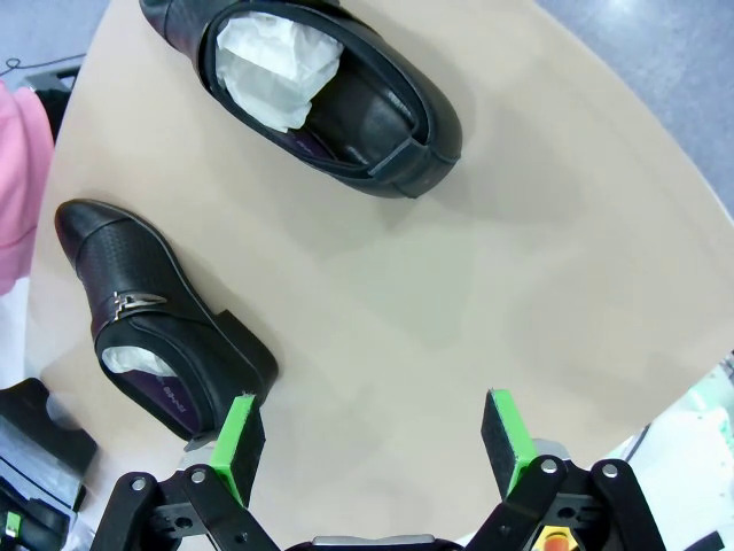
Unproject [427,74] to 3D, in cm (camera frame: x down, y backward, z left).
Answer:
(-12.9, -23.2, -3.7)

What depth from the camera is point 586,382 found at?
27.8 centimetres

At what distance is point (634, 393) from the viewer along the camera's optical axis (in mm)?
270

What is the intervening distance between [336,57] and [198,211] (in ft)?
0.576

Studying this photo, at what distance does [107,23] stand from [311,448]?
0.442 meters

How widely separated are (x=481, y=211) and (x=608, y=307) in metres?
0.112

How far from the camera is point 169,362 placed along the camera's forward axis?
0.881ft

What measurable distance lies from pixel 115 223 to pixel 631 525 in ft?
1.246

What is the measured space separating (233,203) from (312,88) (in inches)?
4.91

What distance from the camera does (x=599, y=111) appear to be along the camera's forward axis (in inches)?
8.33

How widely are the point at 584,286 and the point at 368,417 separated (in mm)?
202

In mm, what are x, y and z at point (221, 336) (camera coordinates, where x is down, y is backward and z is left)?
(40, -307, 112)

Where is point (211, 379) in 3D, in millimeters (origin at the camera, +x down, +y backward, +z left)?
(68, -278, 111)

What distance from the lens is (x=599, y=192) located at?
0.755 feet

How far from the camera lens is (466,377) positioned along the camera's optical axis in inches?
11.94

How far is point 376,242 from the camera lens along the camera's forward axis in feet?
0.926

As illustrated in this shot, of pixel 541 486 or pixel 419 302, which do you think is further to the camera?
pixel 419 302

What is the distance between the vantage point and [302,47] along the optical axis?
0.589 ft

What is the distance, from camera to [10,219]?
0.457 metres

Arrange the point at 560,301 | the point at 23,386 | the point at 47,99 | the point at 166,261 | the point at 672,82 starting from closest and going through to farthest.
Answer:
the point at 560,301 → the point at 166,261 → the point at 23,386 → the point at 47,99 → the point at 672,82

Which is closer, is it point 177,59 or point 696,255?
point 696,255

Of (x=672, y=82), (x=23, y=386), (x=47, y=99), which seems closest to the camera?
(x=23, y=386)

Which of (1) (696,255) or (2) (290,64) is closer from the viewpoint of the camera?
(2) (290,64)
